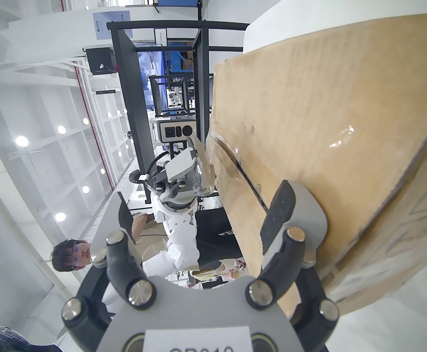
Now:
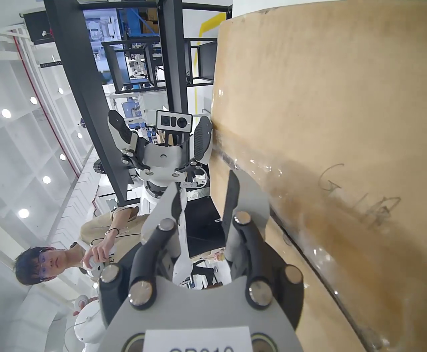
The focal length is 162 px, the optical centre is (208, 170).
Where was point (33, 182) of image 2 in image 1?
[74, 190]
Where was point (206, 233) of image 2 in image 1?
[218, 242]
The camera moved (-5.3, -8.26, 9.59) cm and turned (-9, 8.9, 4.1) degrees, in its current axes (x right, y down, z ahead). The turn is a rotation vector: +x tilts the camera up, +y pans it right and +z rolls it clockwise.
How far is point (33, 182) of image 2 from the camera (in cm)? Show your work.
In image 1: (74, 190)
Lens distortion: too large to triangulate
Depth by eye ~ 351.5 cm
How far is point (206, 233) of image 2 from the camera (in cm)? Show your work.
In image 1: (218, 242)
Lens distortion: small
Without the rotation = (218, 242) rotated by (9, -8.9, -4.1) degrees = (197, 213)
Shift in y = 213 - 233 = -20 px
Pixels from centre = 213 - 170 = 43 px
Depth = (focal length * move down - pixels from centre * move ahead) / shift = (162 * (-8.26) - 43 * 9.59) / (-20) = (-1338.12 - 412.37) / (-20) = -1750.49 / (-20) = 87.5 cm
